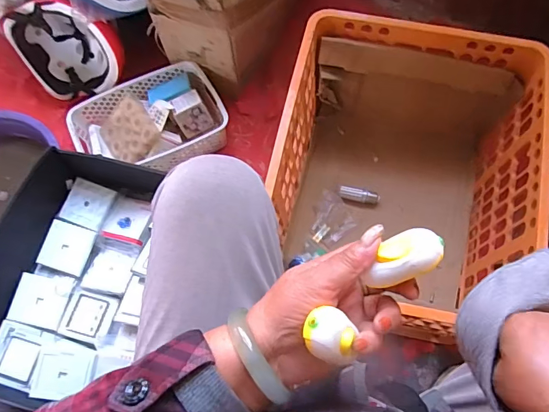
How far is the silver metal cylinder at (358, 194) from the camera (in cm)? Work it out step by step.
Opposite edges: (337, 192), (379, 201)
Physical span ≈ 8.8 cm
Span in the image = sqrt((379 - 337)^2 + (201 - 192)^2) = 43 px
Focal length ≈ 420 px
Depth = focal length * physical span / span in the image = 420 * 8.8 / 43 = 86.0 cm
